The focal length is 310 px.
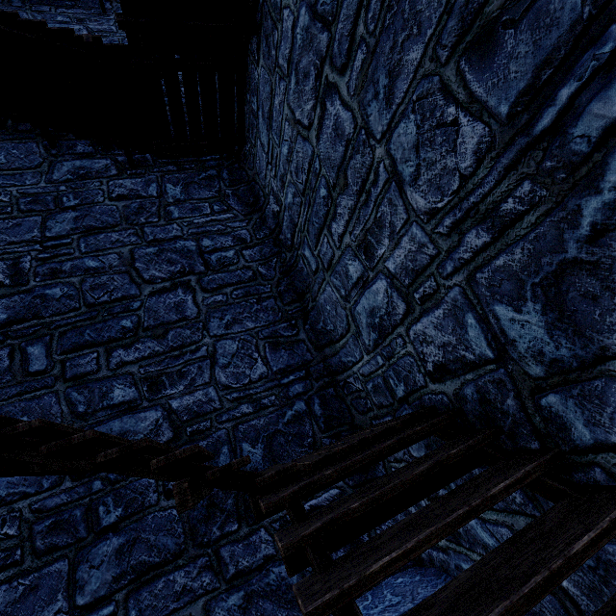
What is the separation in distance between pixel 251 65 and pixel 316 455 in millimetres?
5730

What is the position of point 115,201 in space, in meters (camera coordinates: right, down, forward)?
(-3.57, -1.97, 5.69)

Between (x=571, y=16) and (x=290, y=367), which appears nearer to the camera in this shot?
(x=571, y=16)

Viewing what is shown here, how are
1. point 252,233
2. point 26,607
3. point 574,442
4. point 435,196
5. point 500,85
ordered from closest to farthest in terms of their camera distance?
point 500,85 < point 574,442 < point 435,196 < point 26,607 < point 252,233

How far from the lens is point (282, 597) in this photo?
11.8 ft

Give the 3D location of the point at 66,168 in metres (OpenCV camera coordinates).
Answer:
(-4.56, -2.63, 5.82)

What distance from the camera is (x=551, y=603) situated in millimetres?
2248

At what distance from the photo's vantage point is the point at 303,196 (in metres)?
4.39

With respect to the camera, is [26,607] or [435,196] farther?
[26,607]

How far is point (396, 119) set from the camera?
2424 mm

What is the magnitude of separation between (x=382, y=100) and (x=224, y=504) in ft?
15.5

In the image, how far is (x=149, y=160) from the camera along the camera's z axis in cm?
632

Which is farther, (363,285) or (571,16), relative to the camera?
(363,285)

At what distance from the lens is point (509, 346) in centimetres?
202

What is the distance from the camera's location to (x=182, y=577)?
3523 mm

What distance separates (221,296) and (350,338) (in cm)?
238

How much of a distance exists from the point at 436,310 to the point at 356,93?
2.06 m

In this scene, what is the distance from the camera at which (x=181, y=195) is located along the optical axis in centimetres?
605

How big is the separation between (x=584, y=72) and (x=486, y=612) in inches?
89.6

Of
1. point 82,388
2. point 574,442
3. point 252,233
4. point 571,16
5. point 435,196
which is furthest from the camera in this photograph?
point 252,233

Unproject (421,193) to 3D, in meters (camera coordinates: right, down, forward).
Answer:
(0.87, -0.88, 2.38)

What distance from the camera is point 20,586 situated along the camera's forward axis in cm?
324

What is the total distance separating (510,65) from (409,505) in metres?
2.75
